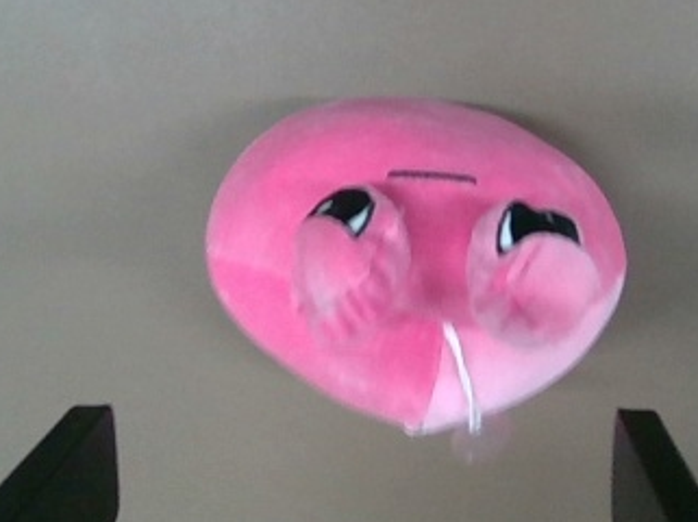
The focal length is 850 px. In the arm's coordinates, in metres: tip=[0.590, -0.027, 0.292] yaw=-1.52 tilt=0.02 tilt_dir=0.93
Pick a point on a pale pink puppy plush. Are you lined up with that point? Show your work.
Pale pink puppy plush: pixel (422, 259)
Where the gripper would land: (392, 301)
Error right in the picture ≈ 0.009 m
Error up in the picture ≈ 0.007 m
Picture right, in the arm's axes = (cos(yaw), sin(yaw)) = (cos(-1.52), sin(-1.52)) = (0.051, -0.999)
Picture up, in the arm's axes = (-sin(yaw), cos(yaw)) = (0.999, 0.051)
Move = error right * picture right + error up * picture up = 0.009 * (0.051, -0.999) + 0.007 * (0.999, 0.051) = (0.007, -0.009) m
Goal = tip + move = (0.590, -0.027) + (0.007, -0.009) = (0.597, -0.036) m
Length of the move = sqrt(0.007^2 + (-0.009)^2) = 0.011 m
Lined up (within 0.02 m)? 0.011 < 0.02, so yes
